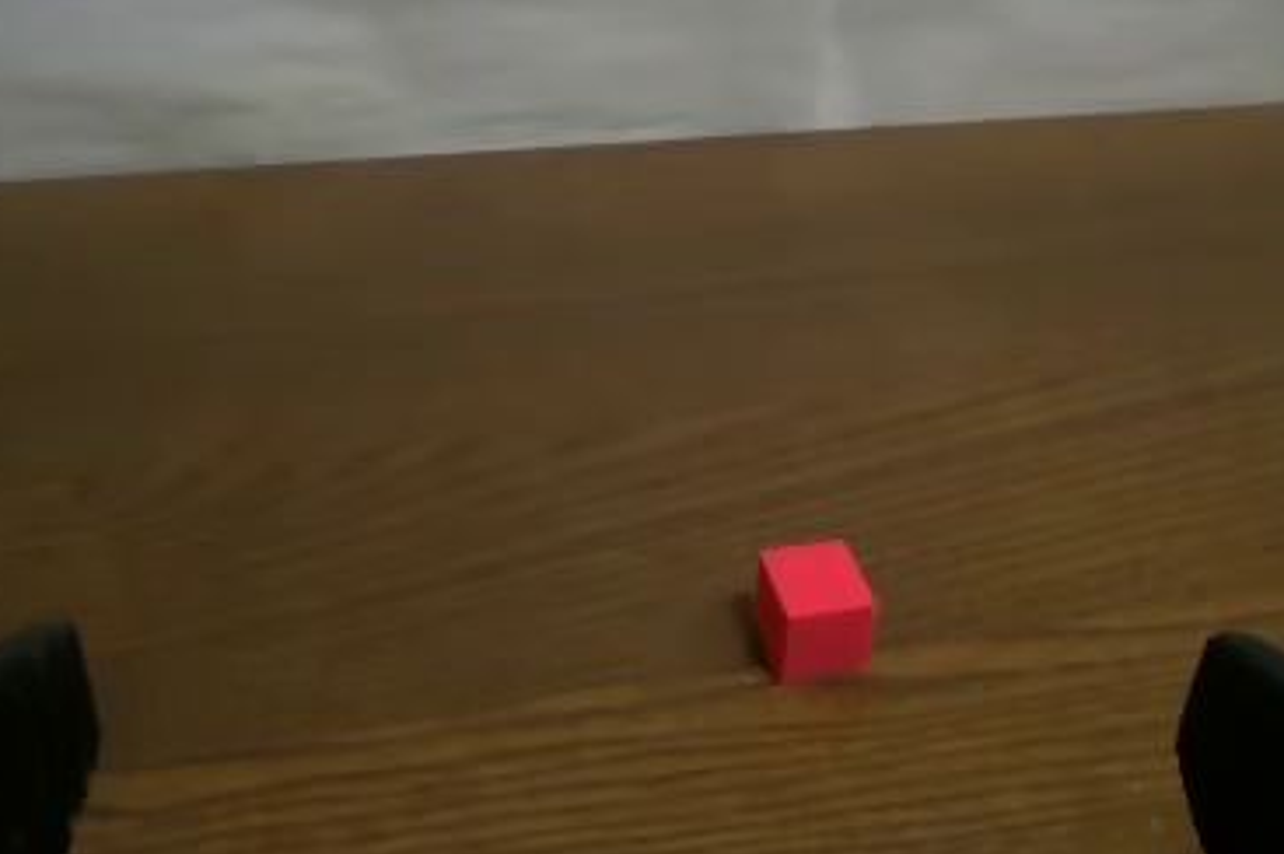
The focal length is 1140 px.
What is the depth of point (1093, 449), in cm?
41.5
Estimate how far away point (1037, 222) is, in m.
0.580
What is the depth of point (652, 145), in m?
0.664
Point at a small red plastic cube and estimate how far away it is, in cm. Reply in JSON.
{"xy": [813, 607], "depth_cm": 30.9}
